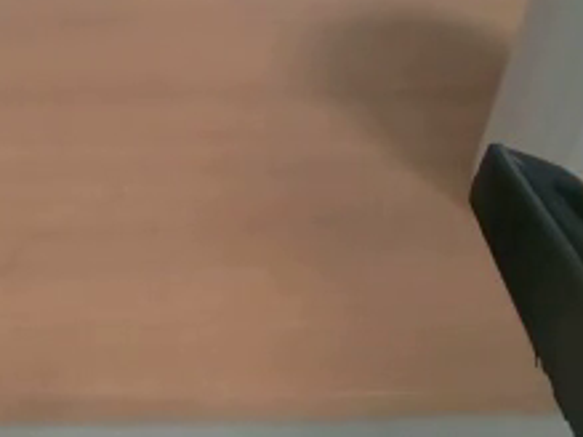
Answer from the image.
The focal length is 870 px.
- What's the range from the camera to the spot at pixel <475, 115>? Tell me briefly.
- 58.7cm.
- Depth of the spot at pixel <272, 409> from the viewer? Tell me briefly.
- Around 39.0cm.
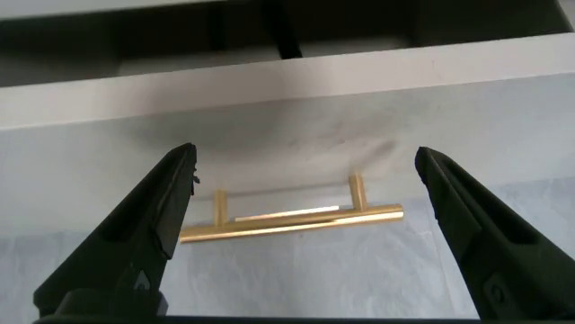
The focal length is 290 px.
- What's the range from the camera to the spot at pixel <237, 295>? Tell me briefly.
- 60.0cm.
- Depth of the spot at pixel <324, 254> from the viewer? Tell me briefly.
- Around 61.8cm.
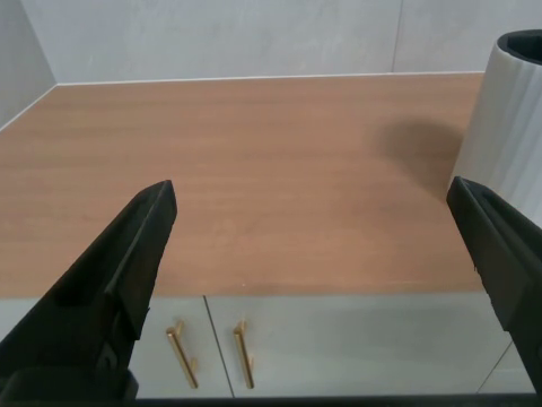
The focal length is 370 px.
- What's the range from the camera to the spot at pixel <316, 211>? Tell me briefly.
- 46.5cm.
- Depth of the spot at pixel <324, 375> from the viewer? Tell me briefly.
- Around 55.0cm.
